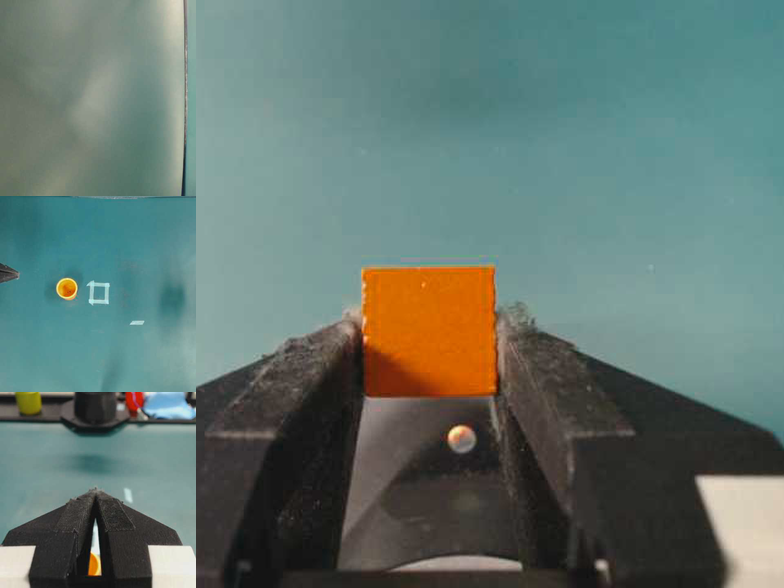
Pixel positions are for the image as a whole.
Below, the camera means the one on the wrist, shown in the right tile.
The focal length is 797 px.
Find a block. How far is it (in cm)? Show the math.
Pixel: (429, 321)
Edges: (363, 333), (495, 330)
Span in pixels = sqrt((495 - 363)^2 + (333 - 330)^2) = 132 px
Actual span ≈ 2.5 cm
Depth = focal length * actual span / span in pixels = 797 * 2.5 / 132 = 15.1 cm
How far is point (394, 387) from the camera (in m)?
0.149
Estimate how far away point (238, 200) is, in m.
0.323
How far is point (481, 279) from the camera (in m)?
0.151
